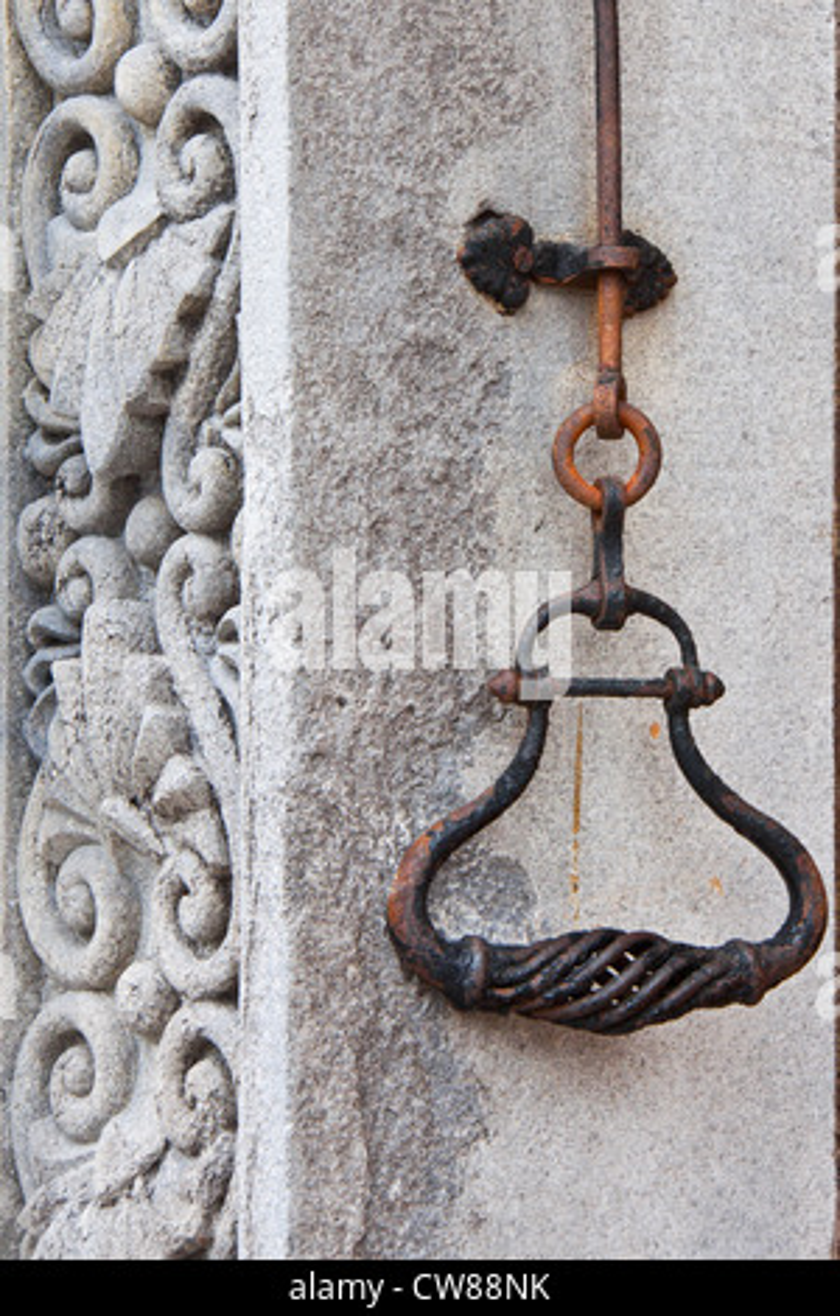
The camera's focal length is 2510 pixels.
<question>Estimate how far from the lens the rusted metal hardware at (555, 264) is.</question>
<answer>Somewhere near 0.876 m.</answer>
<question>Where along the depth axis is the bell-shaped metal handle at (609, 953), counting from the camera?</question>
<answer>That's 0.823 m.</answer>
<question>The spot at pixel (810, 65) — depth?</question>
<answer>0.938 m or so.</answer>
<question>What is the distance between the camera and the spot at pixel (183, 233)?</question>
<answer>0.926 m or so.</answer>
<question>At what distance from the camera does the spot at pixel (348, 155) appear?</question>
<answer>Close to 0.853 m.</answer>
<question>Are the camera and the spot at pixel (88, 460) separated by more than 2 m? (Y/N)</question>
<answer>N</answer>
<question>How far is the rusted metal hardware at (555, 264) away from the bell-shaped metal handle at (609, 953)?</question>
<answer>Roughly 0.240 m.</answer>
